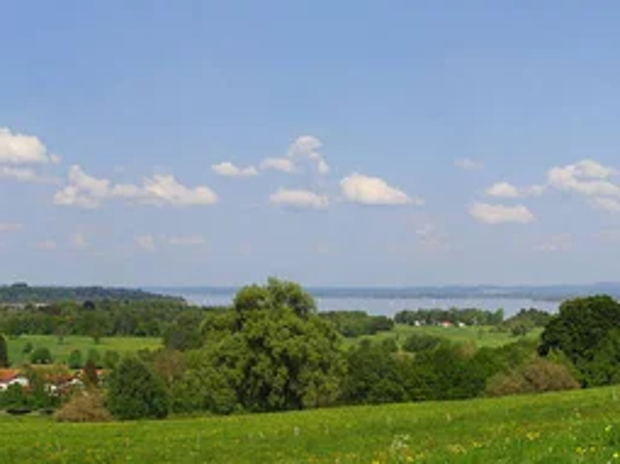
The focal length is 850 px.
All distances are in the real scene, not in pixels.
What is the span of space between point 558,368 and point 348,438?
158 feet

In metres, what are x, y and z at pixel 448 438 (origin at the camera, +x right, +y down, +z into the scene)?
(4.37, 6.58, 27.40)

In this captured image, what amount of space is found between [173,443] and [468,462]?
19582 millimetres

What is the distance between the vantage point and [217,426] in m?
39.4

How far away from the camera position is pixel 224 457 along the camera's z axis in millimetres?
28084

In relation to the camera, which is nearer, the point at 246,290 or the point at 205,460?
the point at 205,460

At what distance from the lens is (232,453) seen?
2930cm

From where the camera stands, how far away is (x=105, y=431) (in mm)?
38849

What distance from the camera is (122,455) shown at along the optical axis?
2899 cm

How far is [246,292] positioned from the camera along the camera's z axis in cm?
6043

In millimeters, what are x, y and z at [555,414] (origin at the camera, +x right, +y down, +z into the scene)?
(9235, 6895, 32797)

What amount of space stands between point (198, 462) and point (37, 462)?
5693 millimetres

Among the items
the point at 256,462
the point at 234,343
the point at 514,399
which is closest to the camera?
the point at 256,462

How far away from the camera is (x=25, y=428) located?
41.9 metres

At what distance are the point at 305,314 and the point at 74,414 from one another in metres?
27.0

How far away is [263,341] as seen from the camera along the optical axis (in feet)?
193

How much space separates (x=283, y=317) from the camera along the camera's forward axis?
5933 centimetres

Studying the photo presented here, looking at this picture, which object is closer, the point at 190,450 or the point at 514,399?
the point at 190,450

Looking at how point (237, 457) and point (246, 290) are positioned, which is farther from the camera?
point (246, 290)

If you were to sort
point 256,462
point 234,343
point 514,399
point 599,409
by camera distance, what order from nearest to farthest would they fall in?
1. point 256,462
2. point 599,409
3. point 514,399
4. point 234,343

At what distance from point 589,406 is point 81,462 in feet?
65.0

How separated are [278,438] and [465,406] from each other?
510 inches

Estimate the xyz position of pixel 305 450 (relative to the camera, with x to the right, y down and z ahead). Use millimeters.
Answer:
(-201, 7512, 29259)
